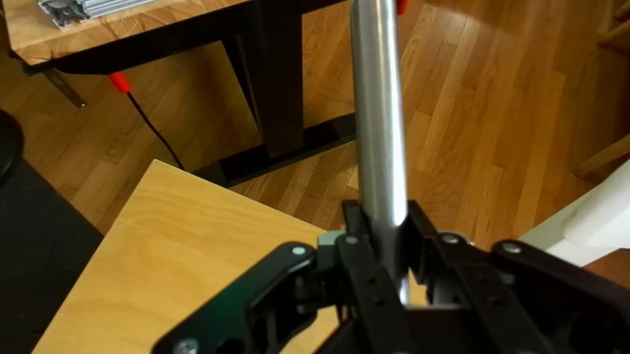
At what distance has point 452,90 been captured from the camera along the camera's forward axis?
1241 mm

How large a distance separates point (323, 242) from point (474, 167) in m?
1.126

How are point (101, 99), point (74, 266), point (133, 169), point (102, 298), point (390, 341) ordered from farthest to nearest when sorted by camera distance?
point (101, 99), point (133, 169), point (74, 266), point (102, 298), point (390, 341)

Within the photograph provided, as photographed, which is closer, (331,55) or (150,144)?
(150,144)

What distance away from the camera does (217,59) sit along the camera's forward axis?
1.258 meters

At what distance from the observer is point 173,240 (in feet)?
1.053

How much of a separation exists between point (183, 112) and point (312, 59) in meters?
0.463

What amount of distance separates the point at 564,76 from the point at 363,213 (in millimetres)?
1462

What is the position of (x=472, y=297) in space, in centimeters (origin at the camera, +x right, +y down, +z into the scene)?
(3.9, 3.0, 9.0)

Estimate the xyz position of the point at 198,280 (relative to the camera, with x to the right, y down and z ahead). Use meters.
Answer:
(-0.099, 0.088, 0.310)

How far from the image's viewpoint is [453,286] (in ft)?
0.335

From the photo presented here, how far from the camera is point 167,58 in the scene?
1.258 metres

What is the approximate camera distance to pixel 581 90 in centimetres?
126.6

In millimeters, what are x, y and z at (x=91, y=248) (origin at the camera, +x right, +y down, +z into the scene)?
(-626, 201, 1025)

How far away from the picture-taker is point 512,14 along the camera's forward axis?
1.365 meters

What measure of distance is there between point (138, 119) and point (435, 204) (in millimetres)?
971

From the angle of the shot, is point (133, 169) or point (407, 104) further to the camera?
point (407, 104)

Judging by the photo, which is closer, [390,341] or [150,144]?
[390,341]

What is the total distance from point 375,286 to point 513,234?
114.1 centimetres

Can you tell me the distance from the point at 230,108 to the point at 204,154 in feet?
0.577

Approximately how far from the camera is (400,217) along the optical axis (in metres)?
0.151

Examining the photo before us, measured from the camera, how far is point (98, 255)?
313 mm

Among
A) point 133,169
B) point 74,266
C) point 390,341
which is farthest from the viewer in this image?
point 133,169
